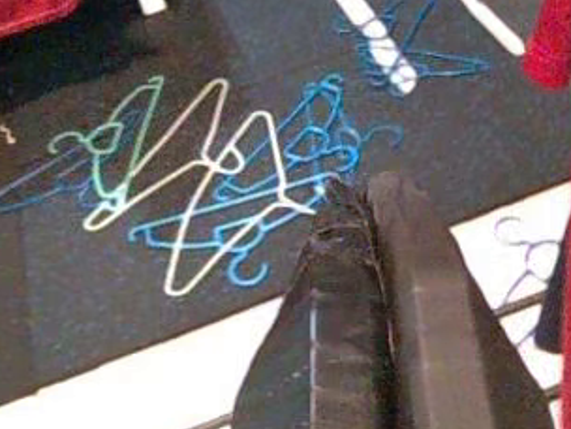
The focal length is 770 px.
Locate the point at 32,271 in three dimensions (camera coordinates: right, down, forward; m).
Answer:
(-0.374, 0.084, 1.159)

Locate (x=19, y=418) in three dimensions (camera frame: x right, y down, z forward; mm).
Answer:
(-339, 258, 1015)

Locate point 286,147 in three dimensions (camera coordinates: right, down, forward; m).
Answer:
(0.002, -0.106, 1.227)

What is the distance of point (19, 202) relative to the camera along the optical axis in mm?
1256

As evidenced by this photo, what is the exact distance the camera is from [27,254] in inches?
46.56

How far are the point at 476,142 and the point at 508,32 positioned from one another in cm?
26.9

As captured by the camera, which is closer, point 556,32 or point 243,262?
point 556,32

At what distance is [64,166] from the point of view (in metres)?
1.294

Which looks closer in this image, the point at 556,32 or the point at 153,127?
the point at 556,32

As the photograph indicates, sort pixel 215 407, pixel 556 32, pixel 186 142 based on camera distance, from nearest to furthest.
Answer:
pixel 556 32
pixel 215 407
pixel 186 142

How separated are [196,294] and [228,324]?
6.8cm

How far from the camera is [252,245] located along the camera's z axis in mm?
1115

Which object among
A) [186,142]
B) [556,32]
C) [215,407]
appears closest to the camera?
[556,32]

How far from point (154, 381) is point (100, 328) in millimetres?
118

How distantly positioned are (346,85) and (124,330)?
1.785 feet

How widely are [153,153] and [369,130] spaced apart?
0.357 metres

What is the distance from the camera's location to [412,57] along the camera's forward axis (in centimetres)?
131.6

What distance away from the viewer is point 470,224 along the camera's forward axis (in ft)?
3.542

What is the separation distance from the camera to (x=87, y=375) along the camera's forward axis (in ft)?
3.402

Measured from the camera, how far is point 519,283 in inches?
39.88

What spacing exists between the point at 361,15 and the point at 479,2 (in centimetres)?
21.7

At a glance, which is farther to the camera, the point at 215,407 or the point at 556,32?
the point at 215,407

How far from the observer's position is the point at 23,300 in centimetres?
112.7
